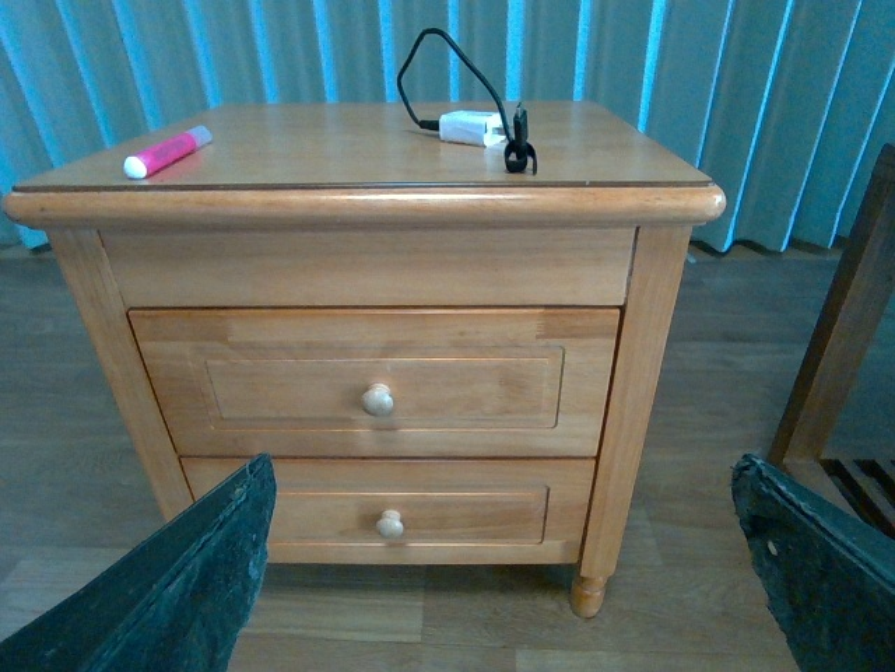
> In which direction and by how much should the end effector translate sideways to align with the drawer located at (267,394)?
(1) right 16 centimeters
(2) left 16 centimeters
(2)
> How far forward must the end effector still travel before its fingertips draw level with the drawer located at (267,394)?
(1) 30 centimeters
(2) 46 centimeters
(1)
